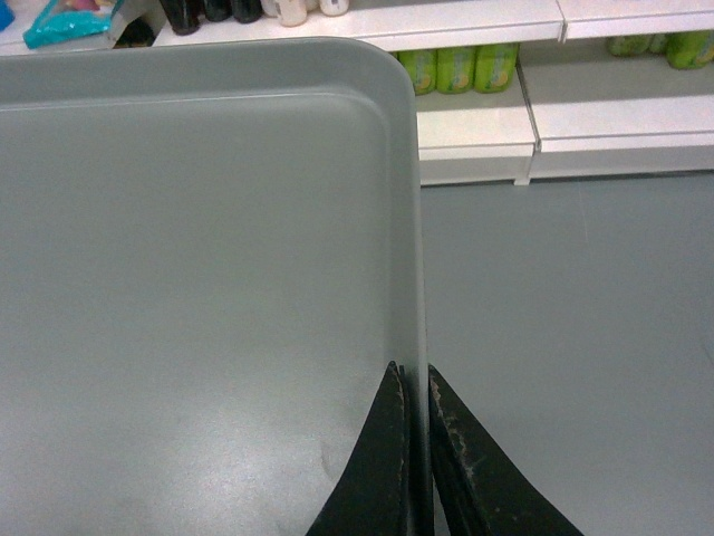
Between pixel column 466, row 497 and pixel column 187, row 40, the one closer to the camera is pixel column 466, row 497.
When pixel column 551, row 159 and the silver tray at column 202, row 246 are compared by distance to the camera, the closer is the silver tray at column 202, row 246.
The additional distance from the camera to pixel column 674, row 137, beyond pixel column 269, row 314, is 97.2 centimeters.
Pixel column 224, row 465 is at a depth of 9.7 centimeters.
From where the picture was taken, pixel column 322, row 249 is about 12.6 centimeters away.
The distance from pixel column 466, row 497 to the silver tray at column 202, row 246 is 9.8 centimeters.
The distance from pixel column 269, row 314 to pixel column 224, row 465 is 3.7 centimeters.
